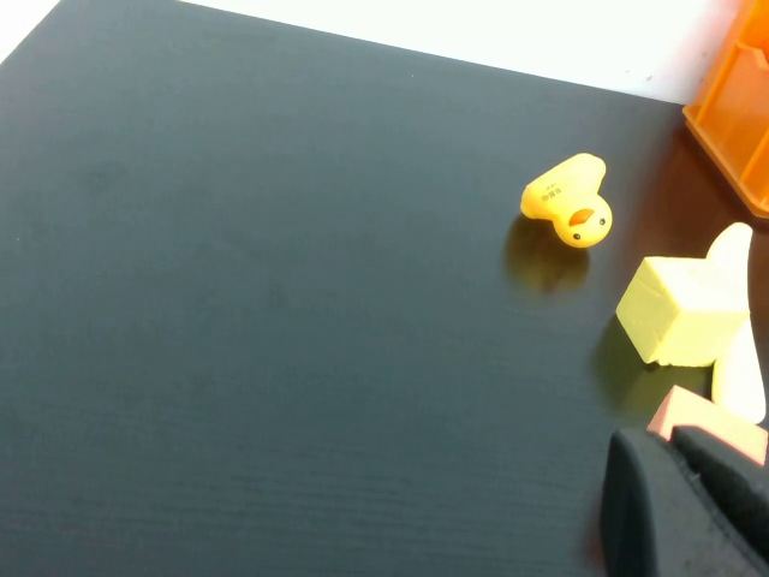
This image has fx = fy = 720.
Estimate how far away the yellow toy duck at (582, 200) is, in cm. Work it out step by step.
Actual size ≈ 4.5 cm
Endpoints: (544, 174), (612, 221)
Size in the image = sqrt((612 - 544)^2 + (221 - 174)^2) = 83 px
Distance from the camera = focal length * actual size / size in the image = 720 * 4.5 / 83 = 39.0 cm
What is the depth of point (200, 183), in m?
0.384
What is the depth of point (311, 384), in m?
0.292
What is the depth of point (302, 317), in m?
0.320
